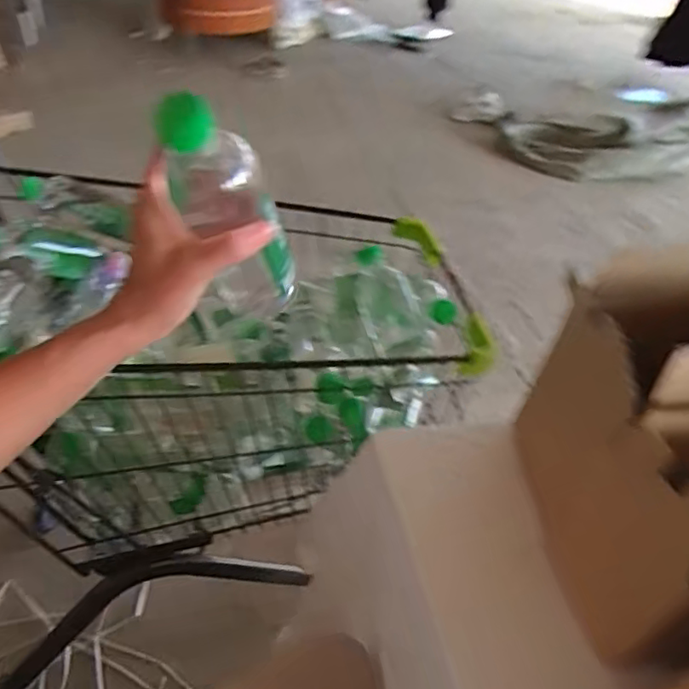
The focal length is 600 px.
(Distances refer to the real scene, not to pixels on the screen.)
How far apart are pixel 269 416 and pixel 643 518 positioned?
0.406 metres

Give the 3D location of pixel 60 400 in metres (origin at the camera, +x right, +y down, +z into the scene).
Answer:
(-0.207, 0.041, 0.417)

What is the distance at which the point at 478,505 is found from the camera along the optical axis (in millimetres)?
643

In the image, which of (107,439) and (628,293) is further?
(107,439)

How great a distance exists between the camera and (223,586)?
113.8 centimetres

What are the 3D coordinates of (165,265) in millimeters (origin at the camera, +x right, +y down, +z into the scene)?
(-123, -54, 401)

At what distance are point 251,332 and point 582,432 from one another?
16.59 inches

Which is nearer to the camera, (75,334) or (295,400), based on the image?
(75,334)

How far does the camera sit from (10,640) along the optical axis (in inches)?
42.36

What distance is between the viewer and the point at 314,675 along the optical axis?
2.031 ft

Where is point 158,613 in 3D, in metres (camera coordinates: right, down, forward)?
(-0.363, 0.524, 1.121)

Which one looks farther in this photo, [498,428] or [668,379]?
[498,428]

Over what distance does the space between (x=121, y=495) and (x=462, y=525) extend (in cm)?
40.6

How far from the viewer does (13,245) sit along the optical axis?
0.739m

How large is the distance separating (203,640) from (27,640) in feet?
1.116

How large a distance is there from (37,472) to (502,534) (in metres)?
0.519

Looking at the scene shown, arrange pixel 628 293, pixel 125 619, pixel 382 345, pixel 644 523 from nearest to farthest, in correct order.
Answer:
pixel 628 293 < pixel 644 523 < pixel 382 345 < pixel 125 619

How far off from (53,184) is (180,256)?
514 mm

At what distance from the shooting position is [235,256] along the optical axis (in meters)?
0.394

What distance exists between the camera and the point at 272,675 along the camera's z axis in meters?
0.617

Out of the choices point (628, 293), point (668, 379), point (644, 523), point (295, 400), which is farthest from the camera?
point (295, 400)

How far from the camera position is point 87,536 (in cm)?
72.5

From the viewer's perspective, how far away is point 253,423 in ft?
2.427
